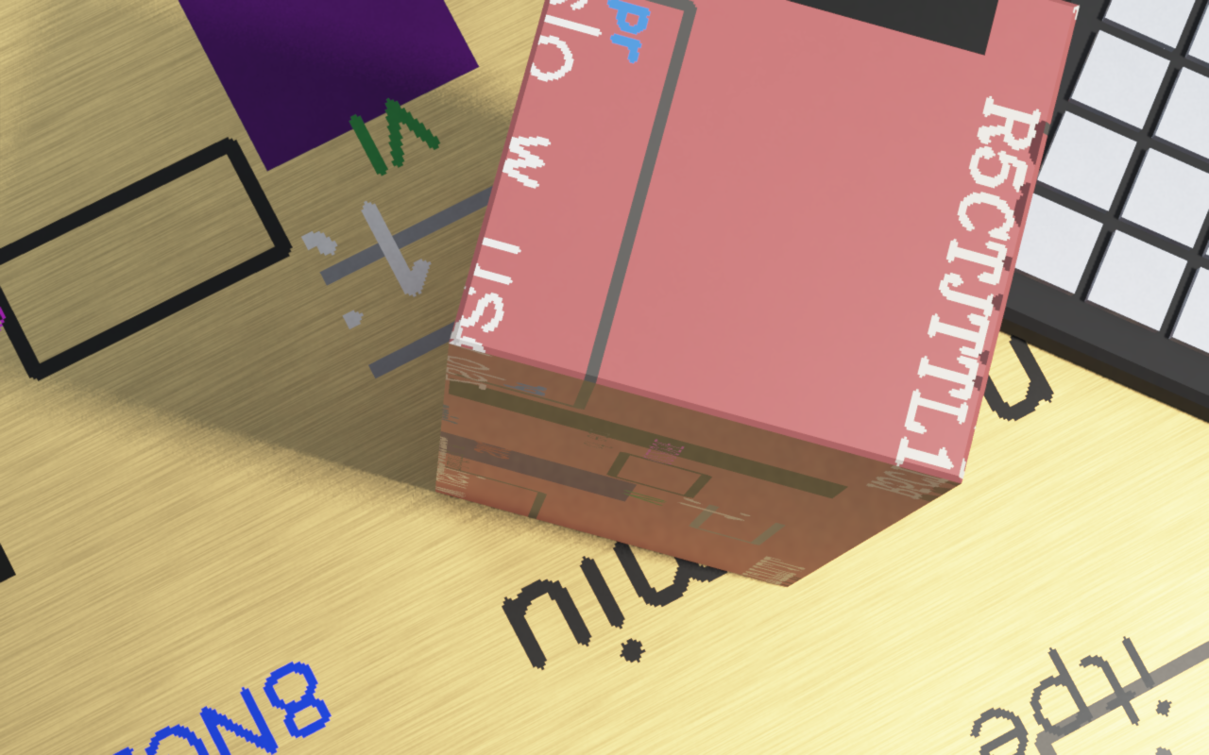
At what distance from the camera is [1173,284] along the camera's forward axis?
0.582m

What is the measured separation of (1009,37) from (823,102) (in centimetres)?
2.9

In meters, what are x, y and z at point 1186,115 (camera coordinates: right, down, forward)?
(0.121, -0.054, 0.588)

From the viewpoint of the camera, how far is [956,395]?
0.401 metres

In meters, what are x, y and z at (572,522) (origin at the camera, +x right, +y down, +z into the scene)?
(-0.006, 0.029, 0.570)

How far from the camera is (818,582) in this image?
1.918 ft

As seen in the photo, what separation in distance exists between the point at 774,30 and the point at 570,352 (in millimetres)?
56

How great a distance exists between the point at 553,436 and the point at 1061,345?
163mm

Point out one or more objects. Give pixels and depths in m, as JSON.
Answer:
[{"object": "box", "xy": [747, 269], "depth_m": 0.402}]

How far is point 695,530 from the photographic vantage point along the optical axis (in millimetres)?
532

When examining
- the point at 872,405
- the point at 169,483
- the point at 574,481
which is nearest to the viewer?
the point at 872,405

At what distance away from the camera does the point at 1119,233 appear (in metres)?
0.583

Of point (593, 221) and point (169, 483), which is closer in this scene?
point (593, 221)

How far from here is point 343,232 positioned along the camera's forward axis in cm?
58.9

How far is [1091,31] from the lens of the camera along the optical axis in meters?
0.592

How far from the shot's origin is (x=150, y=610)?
1.884 ft

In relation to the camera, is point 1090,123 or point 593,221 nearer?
point 593,221

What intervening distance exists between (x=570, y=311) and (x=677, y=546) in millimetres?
171
